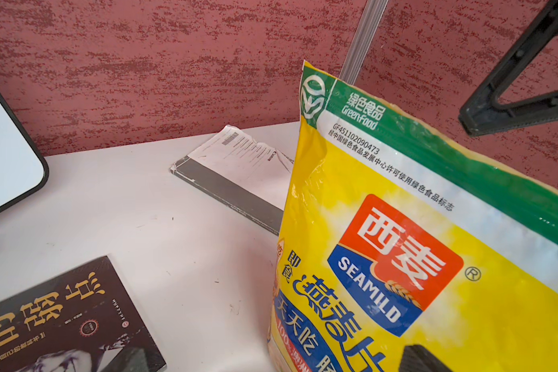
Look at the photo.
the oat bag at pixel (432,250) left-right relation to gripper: Right
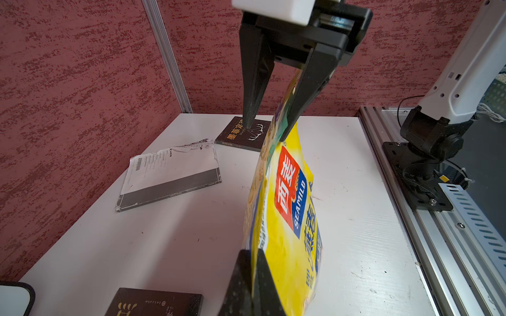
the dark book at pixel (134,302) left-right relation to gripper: Left
